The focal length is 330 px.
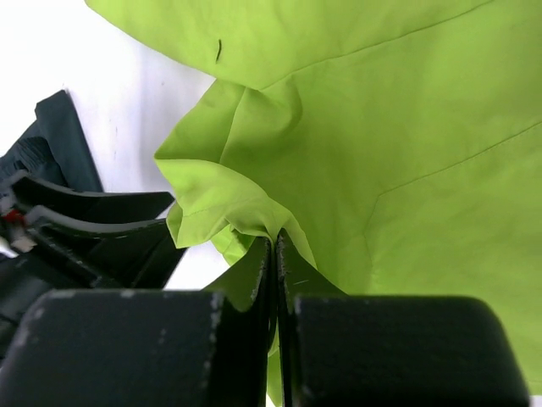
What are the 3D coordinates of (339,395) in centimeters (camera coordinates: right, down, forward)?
(0.7, 1.9, 3.2)

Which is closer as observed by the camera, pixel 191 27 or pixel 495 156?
pixel 495 156

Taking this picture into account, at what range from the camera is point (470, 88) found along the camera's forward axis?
187mm

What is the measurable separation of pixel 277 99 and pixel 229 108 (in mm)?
40

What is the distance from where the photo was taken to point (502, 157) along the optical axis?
0.610 ft

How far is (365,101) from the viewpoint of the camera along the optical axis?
0.210 meters

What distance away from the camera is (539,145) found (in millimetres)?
175

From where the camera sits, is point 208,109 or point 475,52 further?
point 208,109

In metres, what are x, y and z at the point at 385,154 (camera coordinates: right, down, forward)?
(0.074, -0.029, 0.212)

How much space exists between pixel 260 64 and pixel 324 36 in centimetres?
4.6

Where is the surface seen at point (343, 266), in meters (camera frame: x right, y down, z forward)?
(0.050, 0.046, 0.226)

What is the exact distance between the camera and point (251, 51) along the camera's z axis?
22.6 centimetres

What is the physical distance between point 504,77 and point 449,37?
0.038 metres

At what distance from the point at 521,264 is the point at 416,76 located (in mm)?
127

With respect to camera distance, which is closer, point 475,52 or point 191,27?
point 475,52

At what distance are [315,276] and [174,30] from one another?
0.238m

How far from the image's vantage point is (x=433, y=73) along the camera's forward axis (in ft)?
0.632

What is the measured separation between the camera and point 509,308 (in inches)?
7.49

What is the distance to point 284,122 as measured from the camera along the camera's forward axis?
0.228 metres

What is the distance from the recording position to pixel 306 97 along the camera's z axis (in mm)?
224

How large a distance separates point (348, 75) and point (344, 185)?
0.071 meters
